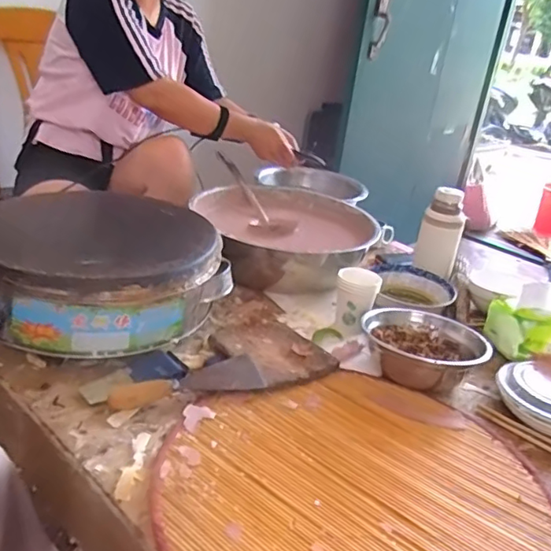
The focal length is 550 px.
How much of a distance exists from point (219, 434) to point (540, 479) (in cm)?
37.9

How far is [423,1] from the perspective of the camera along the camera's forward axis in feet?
6.355

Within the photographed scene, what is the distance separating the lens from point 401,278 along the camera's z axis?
1086 mm

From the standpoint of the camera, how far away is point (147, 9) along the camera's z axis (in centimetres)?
125.3

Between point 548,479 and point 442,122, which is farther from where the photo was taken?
point 442,122

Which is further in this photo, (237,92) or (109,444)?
(237,92)

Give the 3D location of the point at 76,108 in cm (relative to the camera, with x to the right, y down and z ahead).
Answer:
(-43.8, -36.9, 122.0)

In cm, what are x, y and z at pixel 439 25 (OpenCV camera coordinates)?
(61.2, -93.1, 206.0)

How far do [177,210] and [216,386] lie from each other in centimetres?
34.4

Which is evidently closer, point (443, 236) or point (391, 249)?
point (443, 236)

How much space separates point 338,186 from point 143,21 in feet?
1.914

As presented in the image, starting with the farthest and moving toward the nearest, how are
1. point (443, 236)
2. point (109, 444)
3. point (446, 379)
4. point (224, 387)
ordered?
point (443, 236), point (446, 379), point (224, 387), point (109, 444)

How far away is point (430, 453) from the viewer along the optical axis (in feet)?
2.191

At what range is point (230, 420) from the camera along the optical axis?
685 mm

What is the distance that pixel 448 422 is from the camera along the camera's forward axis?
726 mm

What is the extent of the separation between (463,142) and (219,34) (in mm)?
1222

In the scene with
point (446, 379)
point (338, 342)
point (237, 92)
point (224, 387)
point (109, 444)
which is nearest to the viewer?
point (109, 444)

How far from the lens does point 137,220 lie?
0.857 m

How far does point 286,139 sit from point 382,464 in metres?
0.851

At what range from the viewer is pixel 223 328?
2.926 feet

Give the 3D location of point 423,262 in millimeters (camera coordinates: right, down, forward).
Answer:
(301, -26, 1123)

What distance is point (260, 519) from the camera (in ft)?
1.819

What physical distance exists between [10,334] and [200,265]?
0.264 metres
